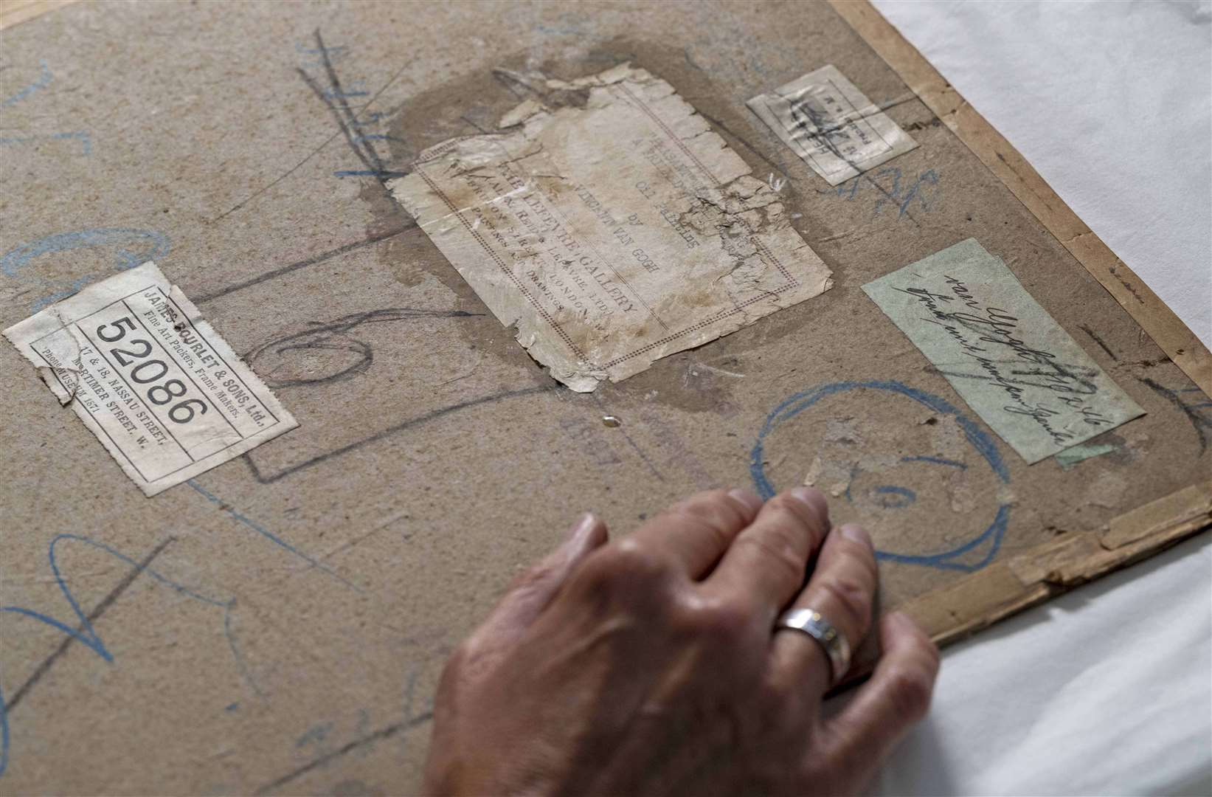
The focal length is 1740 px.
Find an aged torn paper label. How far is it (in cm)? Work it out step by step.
Position in the image: (608, 228)
Endpoints: (394, 181), (830, 283)
Span in the image = sqrt((830 - 394)^2 + (283 - 181)^2) = 448 px
True span: about 13.2 cm
Distance = focal length * true span / span in the image = 1740 * 13.2 / 448 = 51.3 cm
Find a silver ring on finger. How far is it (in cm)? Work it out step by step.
Position in the image: (822, 638)
Endpoints: (791, 609), (848, 667)
Span in the image = sqrt((848 - 791)^2 + (667 - 609)^2) = 81 px
True span: about 2.0 cm
Distance = focal length * true span / span in the image = 1740 * 2.0 / 81 = 43.0 cm
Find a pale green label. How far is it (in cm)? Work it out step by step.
Position in the image: (1001, 350)
Endpoints: (904, 267), (1100, 432)
Span in the image = sqrt((1100 - 904)^2 + (432 - 267)^2) = 256 px
True span: about 7.1 cm
Distance = focal length * true span / span in the image = 1740 * 7.1 / 256 = 48.3 cm
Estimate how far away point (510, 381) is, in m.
0.481
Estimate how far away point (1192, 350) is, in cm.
48.8
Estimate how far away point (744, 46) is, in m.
0.560
